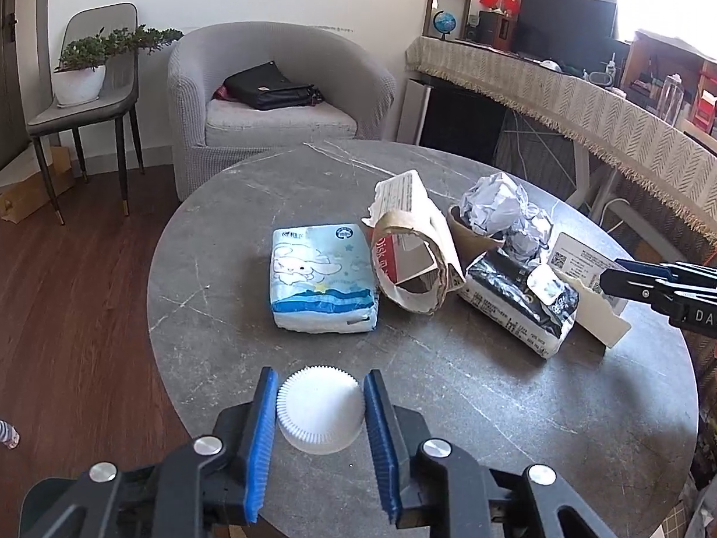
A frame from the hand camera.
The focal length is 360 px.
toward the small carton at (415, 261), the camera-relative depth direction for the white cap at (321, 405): farther
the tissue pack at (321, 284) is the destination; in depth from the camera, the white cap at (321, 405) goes farther
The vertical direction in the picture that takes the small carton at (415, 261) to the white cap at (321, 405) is down.
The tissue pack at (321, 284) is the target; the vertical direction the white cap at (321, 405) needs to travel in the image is up.
